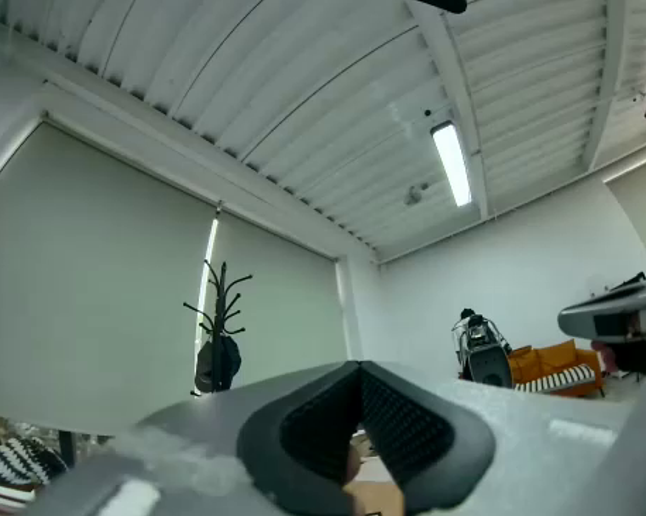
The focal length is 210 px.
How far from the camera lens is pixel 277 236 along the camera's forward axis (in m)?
2.400

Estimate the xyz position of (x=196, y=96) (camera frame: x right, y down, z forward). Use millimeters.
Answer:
(-1002, -1211, 1299)

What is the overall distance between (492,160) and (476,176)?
394mm

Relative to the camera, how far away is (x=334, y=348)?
7.791 feet

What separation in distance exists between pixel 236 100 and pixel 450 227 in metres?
3.152

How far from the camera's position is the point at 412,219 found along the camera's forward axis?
287.8 cm

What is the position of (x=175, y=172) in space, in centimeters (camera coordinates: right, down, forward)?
(-123.9, -69.2, 155.4)

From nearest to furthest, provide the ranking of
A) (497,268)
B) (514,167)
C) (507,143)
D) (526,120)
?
(526,120)
(507,143)
(514,167)
(497,268)

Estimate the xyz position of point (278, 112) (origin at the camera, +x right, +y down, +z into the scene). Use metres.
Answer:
(-0.381, -1.152, 1.495)

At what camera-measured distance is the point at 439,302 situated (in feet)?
9.470

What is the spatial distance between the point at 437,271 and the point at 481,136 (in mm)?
2070

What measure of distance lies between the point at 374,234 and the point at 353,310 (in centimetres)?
123.3

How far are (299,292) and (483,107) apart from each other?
2612 millimetres

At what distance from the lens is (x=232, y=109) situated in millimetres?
1437

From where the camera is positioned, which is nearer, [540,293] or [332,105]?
[332,105]

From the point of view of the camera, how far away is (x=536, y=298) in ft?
6.494

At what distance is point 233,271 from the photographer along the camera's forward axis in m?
1.822

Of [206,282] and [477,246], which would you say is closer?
[206,282]

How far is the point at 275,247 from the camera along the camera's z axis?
231.5 cm

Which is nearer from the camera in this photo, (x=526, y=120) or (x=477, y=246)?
(x=526, y=120)

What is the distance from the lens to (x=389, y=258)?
3.517m

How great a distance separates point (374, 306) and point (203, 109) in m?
3.056

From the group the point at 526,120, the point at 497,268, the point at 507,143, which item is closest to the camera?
the point at 526,120
